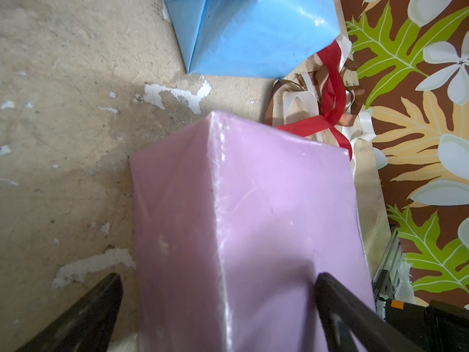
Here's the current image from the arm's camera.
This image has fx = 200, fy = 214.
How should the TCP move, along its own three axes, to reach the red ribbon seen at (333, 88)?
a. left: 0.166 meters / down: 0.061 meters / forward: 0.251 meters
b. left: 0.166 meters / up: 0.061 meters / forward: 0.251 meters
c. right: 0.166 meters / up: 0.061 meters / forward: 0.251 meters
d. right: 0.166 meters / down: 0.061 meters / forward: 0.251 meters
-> c. right: 0.166 meters / up: 0.061 meters / forward: 0.251 meters
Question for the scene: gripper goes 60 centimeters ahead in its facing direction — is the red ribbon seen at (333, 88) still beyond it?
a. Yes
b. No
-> b. No
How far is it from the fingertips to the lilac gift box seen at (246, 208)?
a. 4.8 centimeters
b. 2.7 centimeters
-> a. 4.8 centimeters
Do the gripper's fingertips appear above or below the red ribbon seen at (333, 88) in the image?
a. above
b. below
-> b. below
